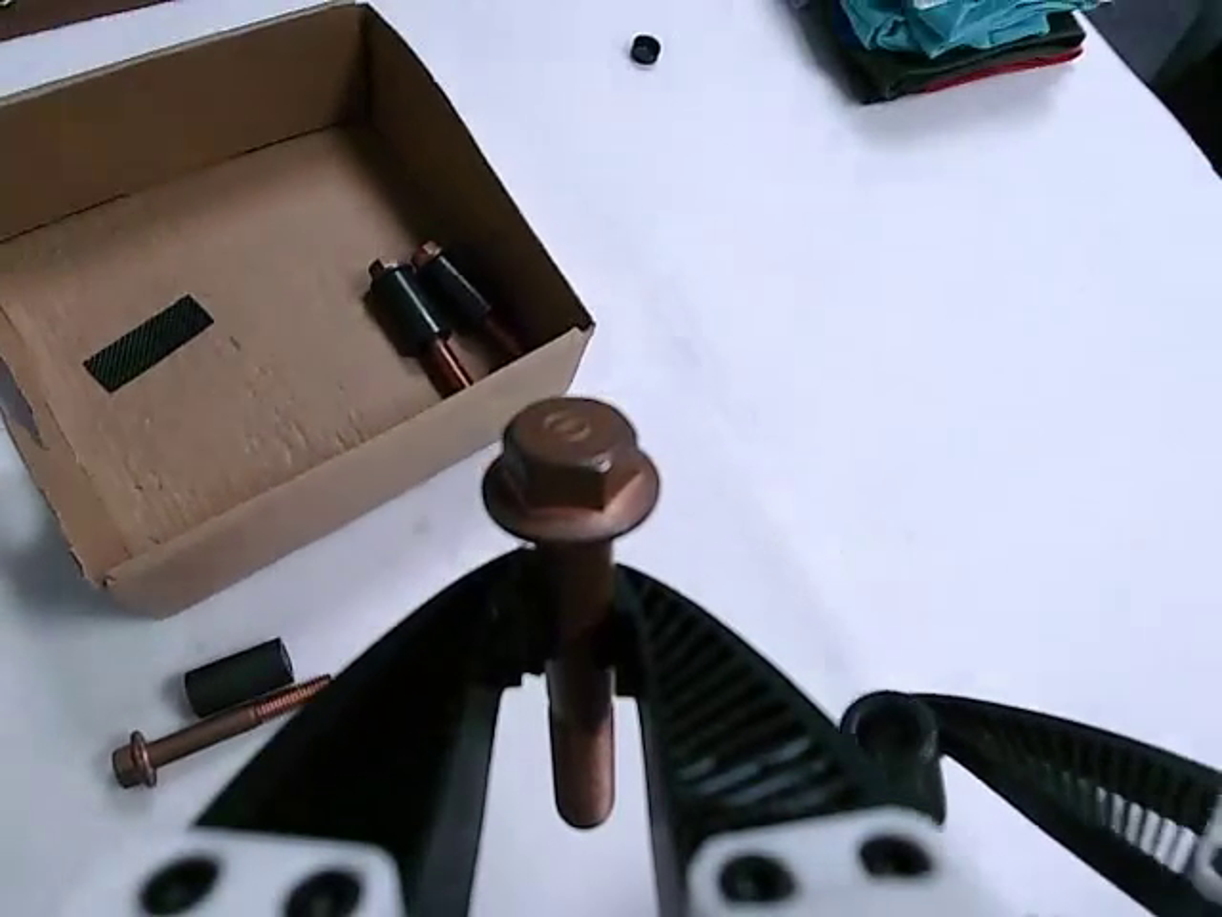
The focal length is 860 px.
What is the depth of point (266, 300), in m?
0.377
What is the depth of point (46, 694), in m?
0.307
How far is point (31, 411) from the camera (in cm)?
31.6
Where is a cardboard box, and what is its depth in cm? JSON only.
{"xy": [235, 170], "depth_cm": 39.5}
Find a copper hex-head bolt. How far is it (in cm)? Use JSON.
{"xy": [569, 486], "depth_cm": 10.4}
